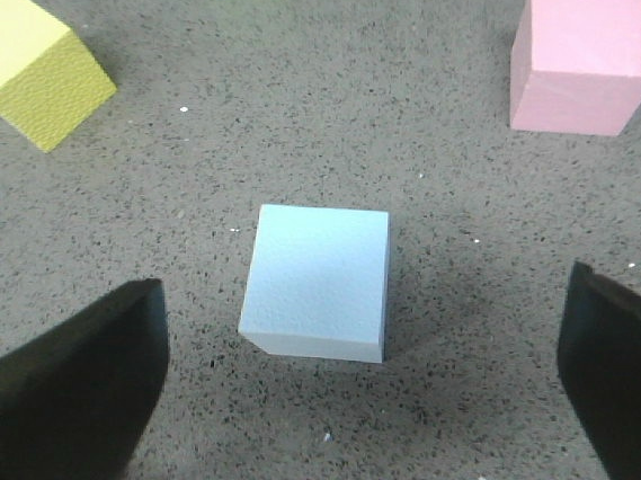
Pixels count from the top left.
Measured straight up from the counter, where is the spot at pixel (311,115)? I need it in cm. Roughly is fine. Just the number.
0
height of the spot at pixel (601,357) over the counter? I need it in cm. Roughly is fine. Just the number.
20
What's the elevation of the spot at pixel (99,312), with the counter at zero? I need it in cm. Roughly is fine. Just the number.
21
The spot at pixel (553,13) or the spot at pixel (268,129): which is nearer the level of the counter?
spot at pixel (268,129)
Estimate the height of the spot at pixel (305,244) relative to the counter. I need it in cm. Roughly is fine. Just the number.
6
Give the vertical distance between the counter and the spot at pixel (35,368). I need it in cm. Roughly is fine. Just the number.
23
